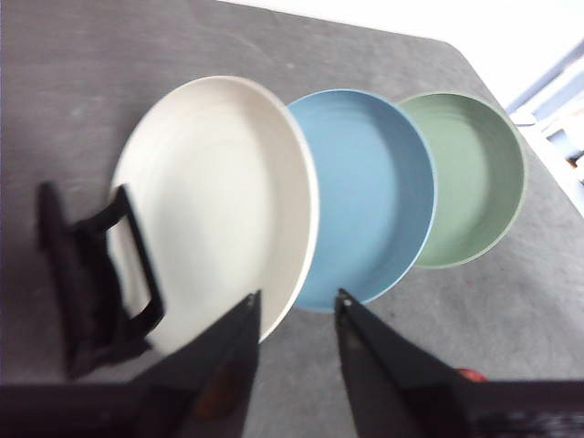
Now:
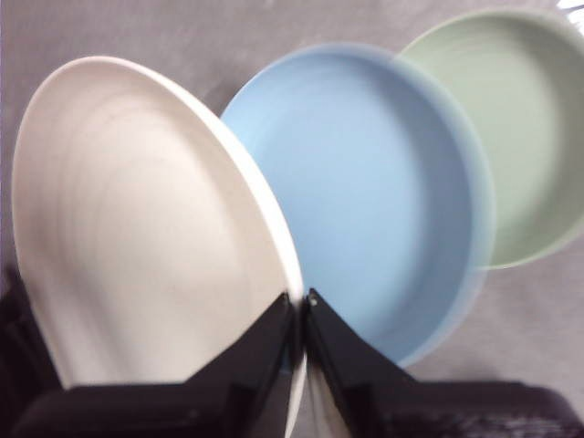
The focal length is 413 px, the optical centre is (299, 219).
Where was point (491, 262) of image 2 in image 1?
[432, 263]
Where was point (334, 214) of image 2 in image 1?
[332, 202]
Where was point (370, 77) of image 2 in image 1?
[371, 112]
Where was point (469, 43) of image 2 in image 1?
[432, 113]
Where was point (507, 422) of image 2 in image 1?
on the gripper
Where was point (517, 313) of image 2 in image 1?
[449, 318]
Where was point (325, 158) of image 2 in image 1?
[331, 163]
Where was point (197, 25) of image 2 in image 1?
[237, 69]
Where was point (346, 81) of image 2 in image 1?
[354, 113]
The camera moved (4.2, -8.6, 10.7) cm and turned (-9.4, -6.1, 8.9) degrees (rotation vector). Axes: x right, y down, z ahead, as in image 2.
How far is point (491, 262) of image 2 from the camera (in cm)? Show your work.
In image 1: (432, 263)
Lens distortion: small
With the camera's turn undone = (432, 263) rotated by (9.4, 6.1, -8.9) degrees = (483, 170)
Shift in y = 170 − 262 = -92 px
Pixels from centre = 170 − 219 = -49 px
Depth = (focal length × move down − pixels from centre × move ahead) / shift = (413 × (-8.6) − (-49) × 10.7) / (-92) = (-3551.8 − (-524.3)) / (-92) = -3027.5 / (-92) = 32.9 cm
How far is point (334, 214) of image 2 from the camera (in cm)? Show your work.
In image 1: (332, 202)
Lens distortion: small
With the camera's turn undone = (332, 202) rotated by (9.4, 6.1, -8.9) degrees = (369, 124)
Shift in y = 124 − 214 = -90 px
Pixels from centre = 124 − 219 = -95 px
Depth = (focal length × move down − pixels from centre × move ahead) / shift = (413 × (-8.6) − (-95) × 10.7) / (-90) = (-3551.8 − (-1016.5)) / (-90) = -2535.3 / (-90) = 28.2 cm
